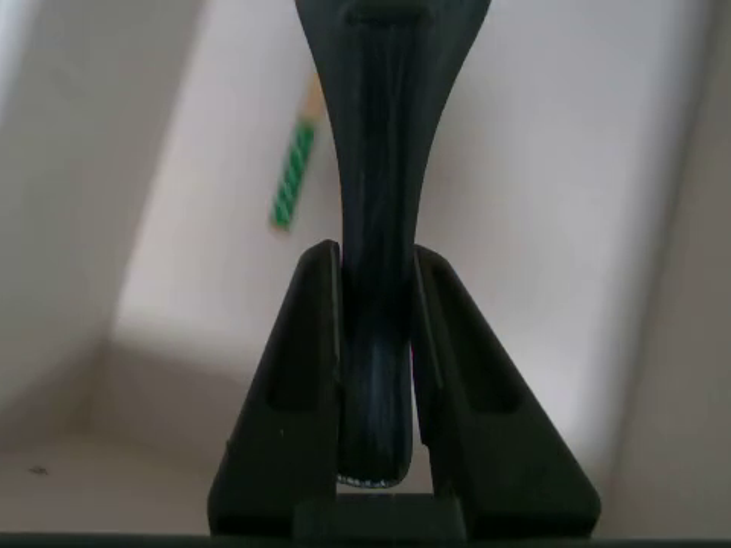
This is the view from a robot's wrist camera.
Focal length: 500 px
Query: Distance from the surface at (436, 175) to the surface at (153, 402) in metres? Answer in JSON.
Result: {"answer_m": 0.221}
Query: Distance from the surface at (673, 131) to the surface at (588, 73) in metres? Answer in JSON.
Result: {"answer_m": 0.059}
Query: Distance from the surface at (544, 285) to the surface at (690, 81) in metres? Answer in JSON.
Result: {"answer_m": 0.149}
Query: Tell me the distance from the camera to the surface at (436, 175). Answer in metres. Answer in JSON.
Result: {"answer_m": 0.303}
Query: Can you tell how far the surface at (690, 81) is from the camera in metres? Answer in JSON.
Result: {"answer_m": 0.304}
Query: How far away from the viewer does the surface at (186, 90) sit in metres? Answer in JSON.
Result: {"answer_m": 0.311}
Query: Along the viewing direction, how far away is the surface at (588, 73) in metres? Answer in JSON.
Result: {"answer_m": 0.304}
